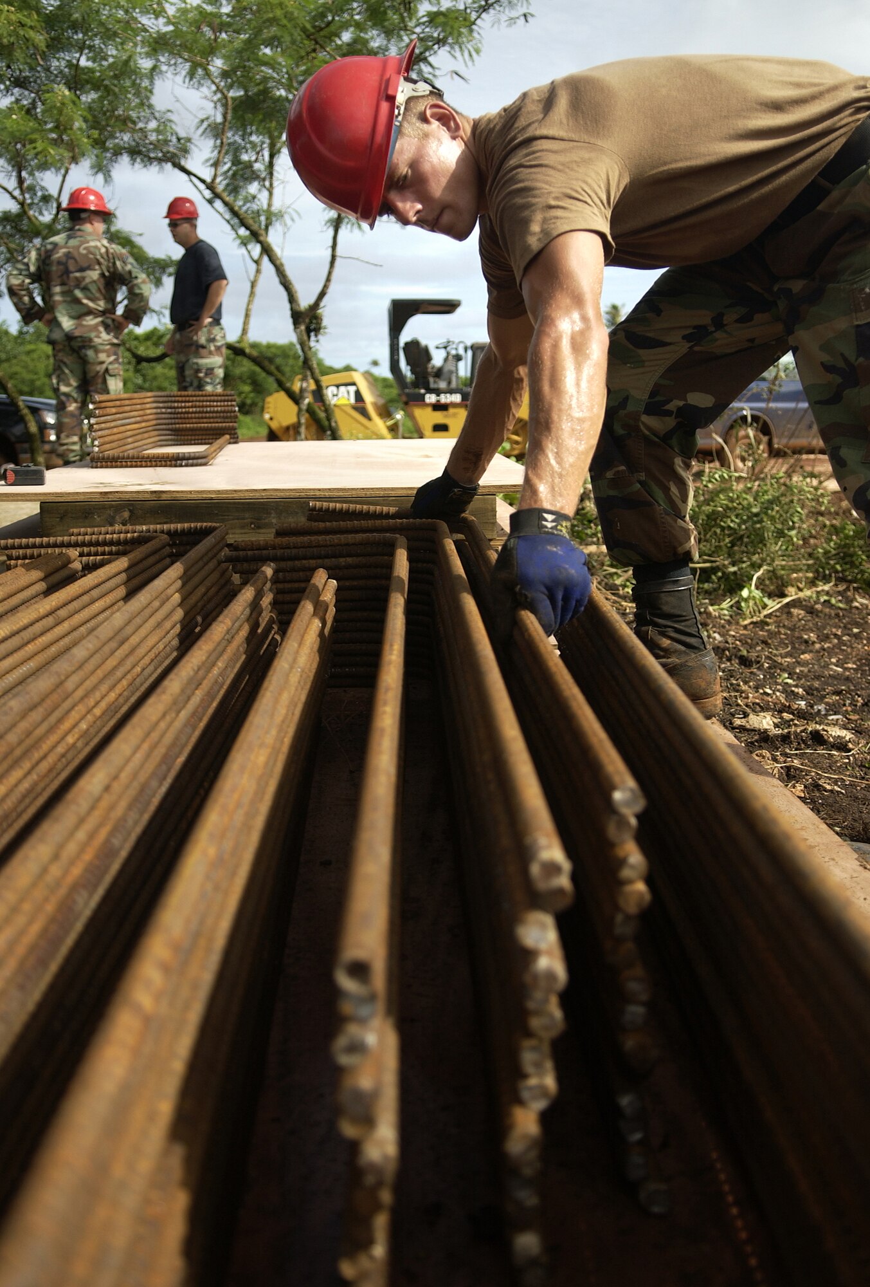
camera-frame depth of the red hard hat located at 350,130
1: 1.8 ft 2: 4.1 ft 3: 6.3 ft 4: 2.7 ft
3
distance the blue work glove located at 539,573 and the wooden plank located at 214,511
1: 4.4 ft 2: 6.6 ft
1
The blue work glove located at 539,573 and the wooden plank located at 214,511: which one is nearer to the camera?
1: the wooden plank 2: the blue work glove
2
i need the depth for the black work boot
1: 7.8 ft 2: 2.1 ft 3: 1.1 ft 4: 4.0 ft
1
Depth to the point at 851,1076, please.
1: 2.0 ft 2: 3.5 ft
2
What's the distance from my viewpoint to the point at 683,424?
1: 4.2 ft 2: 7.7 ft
2
